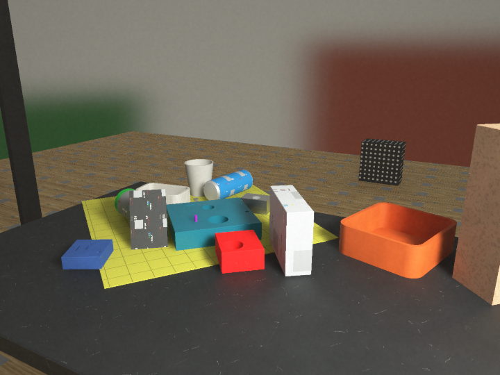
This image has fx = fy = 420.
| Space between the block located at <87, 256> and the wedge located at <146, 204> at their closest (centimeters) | 3.0cm |
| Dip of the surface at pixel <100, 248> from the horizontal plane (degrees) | 1 deg |
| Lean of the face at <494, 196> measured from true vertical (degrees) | 0 deg |
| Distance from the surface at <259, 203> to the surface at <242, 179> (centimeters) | 14.0cm |
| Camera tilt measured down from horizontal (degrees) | 17 deg |
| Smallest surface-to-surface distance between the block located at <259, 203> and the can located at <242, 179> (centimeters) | 5.6cm |
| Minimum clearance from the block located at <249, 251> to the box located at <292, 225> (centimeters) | 2.9cm |
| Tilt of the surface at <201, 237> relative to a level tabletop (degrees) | 90 deg |
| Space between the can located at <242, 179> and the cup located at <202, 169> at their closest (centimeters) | 1.2cm |
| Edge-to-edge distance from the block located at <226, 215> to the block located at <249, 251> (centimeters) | 2.4cm |
